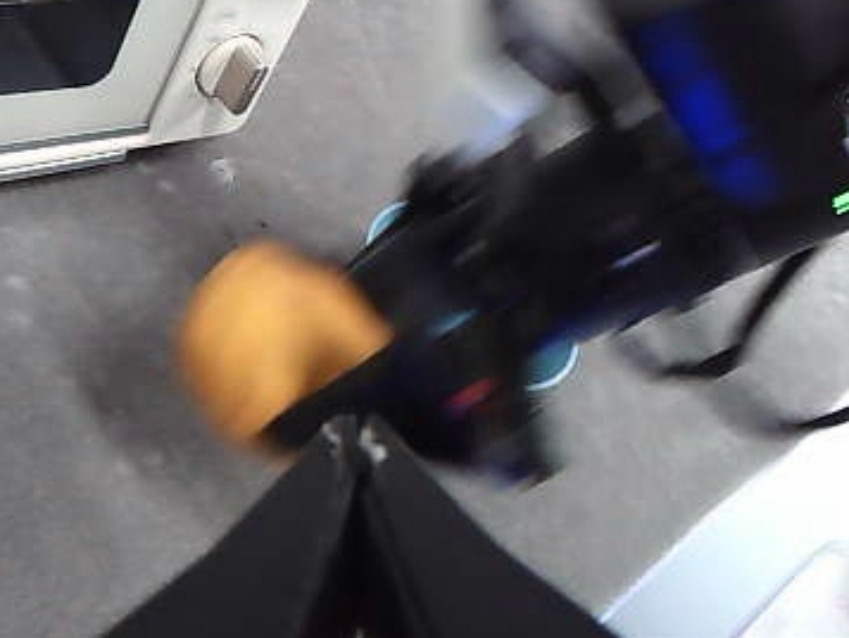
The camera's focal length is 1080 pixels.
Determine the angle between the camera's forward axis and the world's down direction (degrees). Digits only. 51
